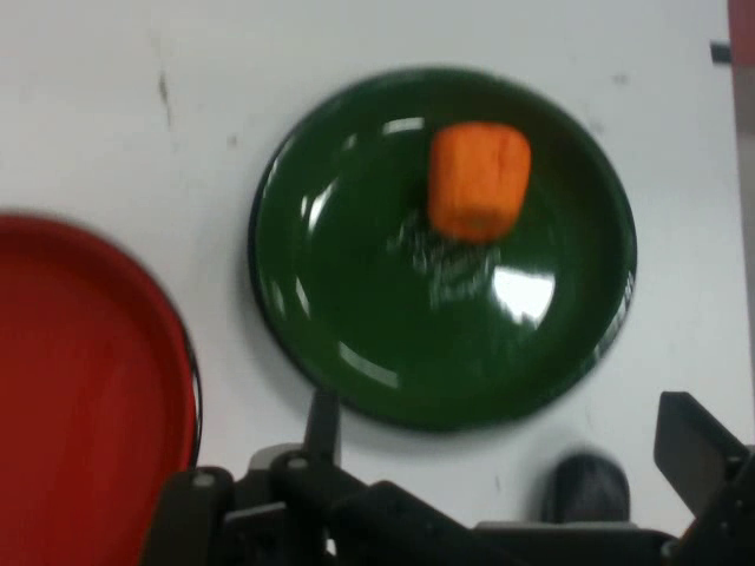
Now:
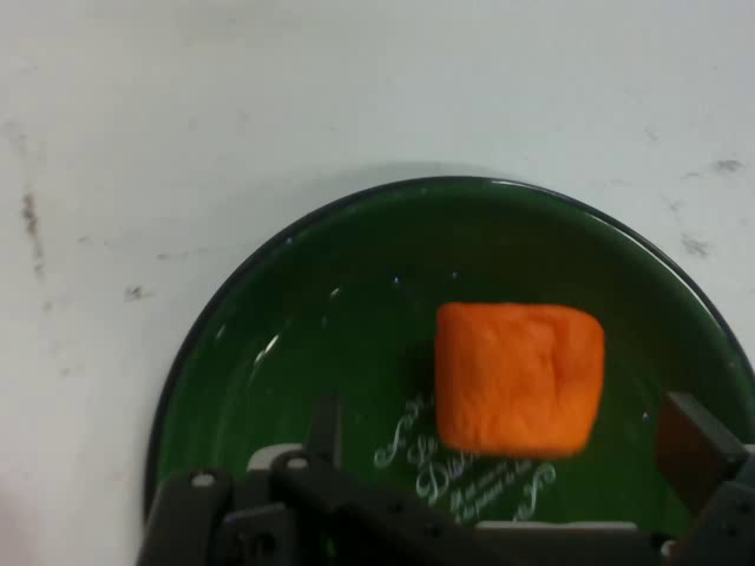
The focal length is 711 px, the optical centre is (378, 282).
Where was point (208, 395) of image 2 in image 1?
[282, 196]
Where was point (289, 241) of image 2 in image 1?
[337, 102]
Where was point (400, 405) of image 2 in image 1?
[405, 211]
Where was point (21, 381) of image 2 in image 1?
[158, 187]
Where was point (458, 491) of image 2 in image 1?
[439, 262]
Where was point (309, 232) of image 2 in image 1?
[349, 101]
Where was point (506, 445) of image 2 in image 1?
[469, 207]
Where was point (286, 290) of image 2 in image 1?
[332, 137]
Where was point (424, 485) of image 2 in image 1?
[417, 257]
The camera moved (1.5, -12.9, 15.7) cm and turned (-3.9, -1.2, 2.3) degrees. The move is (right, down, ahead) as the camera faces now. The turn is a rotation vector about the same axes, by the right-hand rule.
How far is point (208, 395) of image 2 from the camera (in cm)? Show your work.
Match in image 1: (282, 196)
Lens distortion: small
Without the rotation = (282, 196) rotated by (3.9, 1.2, -2.3) degrees = (292, 150)
Disparity in y = 150 − 395 = -245 px
Pixels from centre = 150 − 282 = -132 px
Depth = (focal length × move down − pixels from centre × move ahead) ÷ disparity = (711 × (-12.9) − (-132) × 15.7) ÷ (-245) = (-9171.9 − (-2072.4)) ÷ (-245) = -7099.5 ÷ (-245) = 29.0 cm
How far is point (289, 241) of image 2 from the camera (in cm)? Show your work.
Match in image 1: (337, 102)
Lens distortion: small
Without the rotation = (337, 102) rotated by (3.9, 1.2, -2.3) degrees = (343, 51)
Disparity in y = 51 − 241 = -190 px
Pixels from centre = 51 − 282 = -231 px
Depth = (focal length × move down − pixels from centre × move ahead) ÷ disparity = (711 × (-12.9) − (-231) × 15.7) ÷ (-190) = (-9171.9 − (-3626.7)) ÷ (-190) = -5545.2 ÷ (-190) = 29.2 cm
